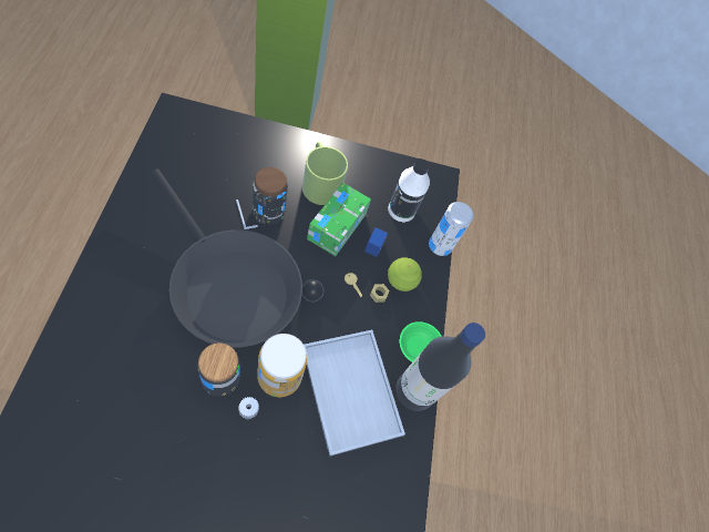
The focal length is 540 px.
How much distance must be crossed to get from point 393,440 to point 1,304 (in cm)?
152.4

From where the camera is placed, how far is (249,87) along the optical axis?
2.45 m

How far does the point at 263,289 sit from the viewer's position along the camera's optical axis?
104.0 cm

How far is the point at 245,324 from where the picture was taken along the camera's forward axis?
100.1 centimetres

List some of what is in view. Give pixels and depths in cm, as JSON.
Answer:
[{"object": "tray", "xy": [352, 392], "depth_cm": 97.7}, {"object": "mug", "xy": [325, 167], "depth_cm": 118.1}, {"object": "bowl", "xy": [417, 338], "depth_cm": 104.9}, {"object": "pan", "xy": [232, 282], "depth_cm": 103.6}]

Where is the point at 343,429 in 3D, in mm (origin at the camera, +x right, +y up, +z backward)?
(-18, -287, -943)

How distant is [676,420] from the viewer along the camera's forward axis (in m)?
2.04

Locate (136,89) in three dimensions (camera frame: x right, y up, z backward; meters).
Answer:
(-0.944, 0.767, -2.330)

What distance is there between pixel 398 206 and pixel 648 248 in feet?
5.81

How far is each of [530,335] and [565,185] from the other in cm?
81.9

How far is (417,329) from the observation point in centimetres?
104.8

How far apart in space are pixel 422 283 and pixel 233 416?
456 millimetres

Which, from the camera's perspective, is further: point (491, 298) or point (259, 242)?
point (491, 298)

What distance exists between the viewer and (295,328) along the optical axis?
101.9cm

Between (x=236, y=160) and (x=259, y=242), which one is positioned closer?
(x=259, y=242)

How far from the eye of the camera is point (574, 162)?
2.59 meters

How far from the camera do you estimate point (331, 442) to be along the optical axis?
929 millimetres
